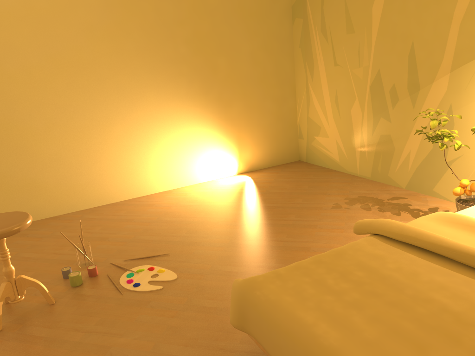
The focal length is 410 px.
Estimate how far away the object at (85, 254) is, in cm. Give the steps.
Opposite edges: (80, 239), (87, 267)
True size ≈ 19.8 cm
Size in the image = √((87 − 80)² + (267 − 239)²) = 29 px
Depth = focal length × true size ÷ size in the image = 410 × 19.8 ÷ 29 = 279.9 cm
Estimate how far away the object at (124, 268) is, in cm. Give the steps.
Opposite edges: (110, 263), (138, 273)
True size ≈ 19.6 cm
Size in the image = √((138 − 110)² + (273 − 263)²) = 30 px
Depth = focal length × true size ÷ size in the image = 410 × 19.6 ÷ 30 = 267.9 cm
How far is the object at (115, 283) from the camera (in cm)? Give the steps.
Opposite edges: (107, 274), (122, 294)
True size ≈ 15.5 cm
Size in the image = √((122 − 107)² + (294 − 274)²) = 25 px
Depth = focal length × true size ÷ size in the image = 410 × 15.5 ÷ 25 = 254.2 cm
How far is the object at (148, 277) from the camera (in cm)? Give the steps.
Opposite edges: (120, 277), (177, 277)
True size ≈ 35.7 cm
Size in the image = 177 − 120 = 57 px
Depth = focal length × true size ÷ size in the image = 410 × 35.7 ÷ 57 = 256.8 cm
